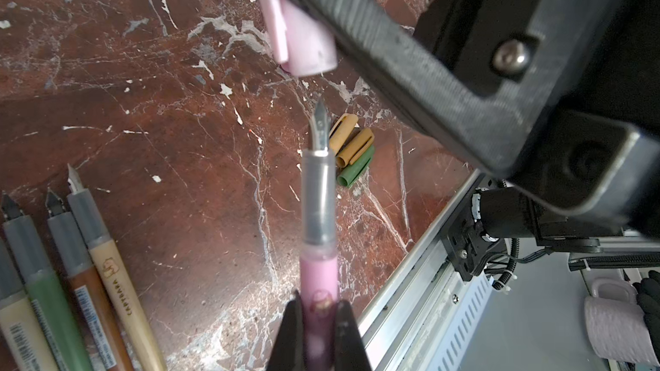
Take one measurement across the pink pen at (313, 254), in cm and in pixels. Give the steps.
Actual span ≈ 1.1 cm
Edge pixels: (300, 254), (337, 254)
Span in pixels = 337 - 300 = 37 px
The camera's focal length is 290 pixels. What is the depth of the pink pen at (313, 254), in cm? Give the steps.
Distance = focal length × actual span / span in pixels = 290 × 1.1 / 37 = 8.6 cm
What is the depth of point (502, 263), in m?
0.426
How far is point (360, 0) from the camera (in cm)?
6.3
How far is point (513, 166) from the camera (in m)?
0.070
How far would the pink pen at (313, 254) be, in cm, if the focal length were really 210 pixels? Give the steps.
Distance = focal length × actual span / span in pixels = 210 × 1.1 / 37 = 6.2 cm
